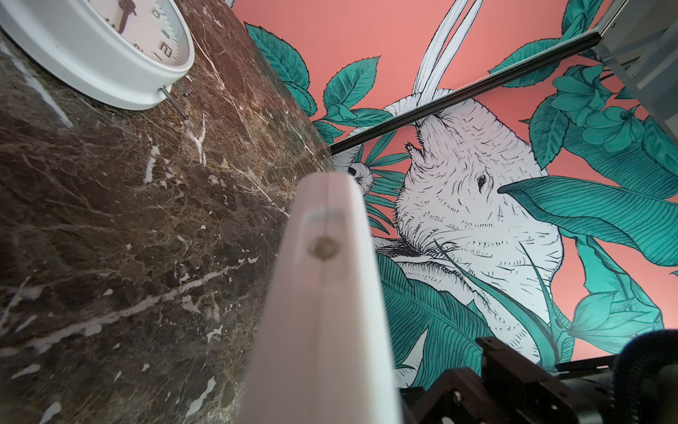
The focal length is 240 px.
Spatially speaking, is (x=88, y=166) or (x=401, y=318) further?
(x=401, y=318)

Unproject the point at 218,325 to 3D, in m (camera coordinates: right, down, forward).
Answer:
(-0.108, 0.107, 0.225)

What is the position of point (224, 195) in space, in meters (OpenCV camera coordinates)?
(-0.129, -0.010, 0.287)

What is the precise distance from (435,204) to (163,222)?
2.664ft

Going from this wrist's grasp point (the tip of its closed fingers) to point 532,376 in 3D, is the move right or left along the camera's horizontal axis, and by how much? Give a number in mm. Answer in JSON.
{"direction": "right", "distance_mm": 110}

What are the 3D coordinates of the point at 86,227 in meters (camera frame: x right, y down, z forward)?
(-0.159, 0.014, 0.154)

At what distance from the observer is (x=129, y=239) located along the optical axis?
0.17 m

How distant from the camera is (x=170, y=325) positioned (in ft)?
0.61

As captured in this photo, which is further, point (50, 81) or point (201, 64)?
point (201, 64)

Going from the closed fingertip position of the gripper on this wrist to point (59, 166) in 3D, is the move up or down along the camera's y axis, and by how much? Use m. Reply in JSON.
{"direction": "up", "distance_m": 0.073}

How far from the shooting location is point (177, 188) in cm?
22.7

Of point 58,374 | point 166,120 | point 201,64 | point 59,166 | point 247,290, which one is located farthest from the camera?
point 201,64

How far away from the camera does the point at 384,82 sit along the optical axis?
780 mm

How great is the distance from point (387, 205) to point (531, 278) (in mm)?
468

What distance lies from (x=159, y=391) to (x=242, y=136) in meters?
0.34

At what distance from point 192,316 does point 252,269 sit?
0.10m

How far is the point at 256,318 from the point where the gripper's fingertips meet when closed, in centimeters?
21.4

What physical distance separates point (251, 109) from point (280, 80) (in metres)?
0.24

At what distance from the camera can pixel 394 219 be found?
2.867 feet

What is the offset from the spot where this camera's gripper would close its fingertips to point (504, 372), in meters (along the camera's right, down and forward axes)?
(0.095, 0.035, 0.036)

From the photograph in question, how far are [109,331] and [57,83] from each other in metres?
0.16

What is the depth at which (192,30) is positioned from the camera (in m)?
0.32

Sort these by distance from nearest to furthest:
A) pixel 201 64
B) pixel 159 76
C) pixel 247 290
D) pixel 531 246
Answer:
pixel 159 76 → pixel 247 290 → pixel 201 64 → pixel 531 246

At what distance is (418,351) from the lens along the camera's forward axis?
74.7 centimetres

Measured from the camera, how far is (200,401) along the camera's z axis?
0.266 feet

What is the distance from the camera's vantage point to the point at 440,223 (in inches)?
32.06

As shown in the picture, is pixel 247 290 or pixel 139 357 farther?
pixel 247 290
